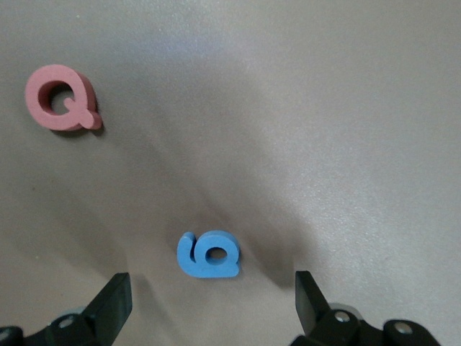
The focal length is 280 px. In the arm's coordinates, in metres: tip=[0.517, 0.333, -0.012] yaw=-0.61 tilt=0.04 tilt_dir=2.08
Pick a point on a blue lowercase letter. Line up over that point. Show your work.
Blue lowercase letter: pixel (209, 254)
Where the gripper would land: (213, 275)
Gap right in the image ~ -0.001 m
Gap up in the image ~ 0.017 m
Image right, in the arm's axes = (cos(yaw), sin(yaw)) = (cos(-0.61), sin(-0.61)) = (0.820, -0.573)
Image up, in the arm's axes = (-sin(yaw), cos(yaw)) = (0.573, 0.820)
Move = gap right * image right + gap up * image up = -0.001 * (0.820, -0.573) + 0.017 * (0.573, 0.820) = (0.009, 0.015) m
Goal = tip + move = (0.517, 0.333) + (0.009, 0.015) = (0.526, 0.348) m
Length of the move = sqrt(0.009**2 + 0.015**2) = 0.017 m
Lined up before the move (within 0.02 m)? 0.017 < 0.02, so yes
